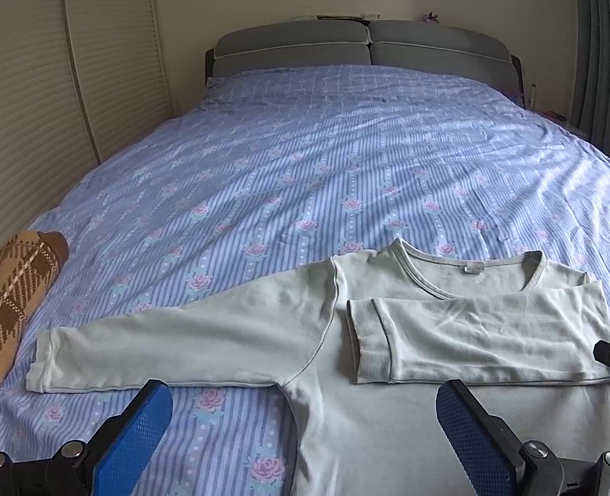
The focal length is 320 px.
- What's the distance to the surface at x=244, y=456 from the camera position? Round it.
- 0.18 m
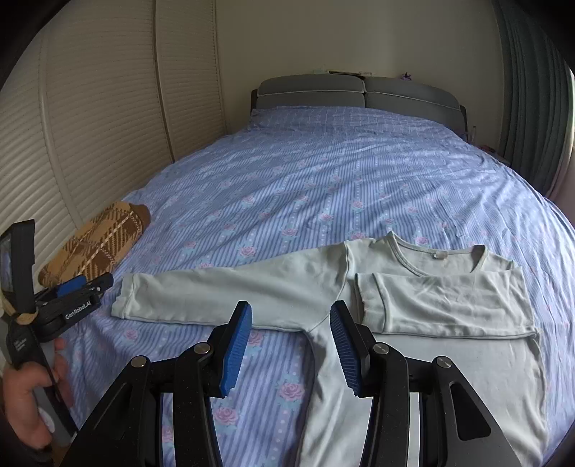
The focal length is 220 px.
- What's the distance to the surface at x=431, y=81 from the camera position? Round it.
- 1.29 m
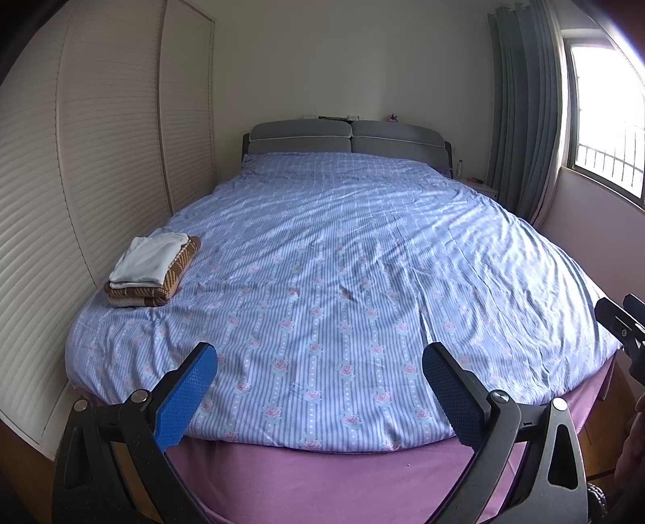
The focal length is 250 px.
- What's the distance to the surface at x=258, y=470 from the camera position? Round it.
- 0.23 m
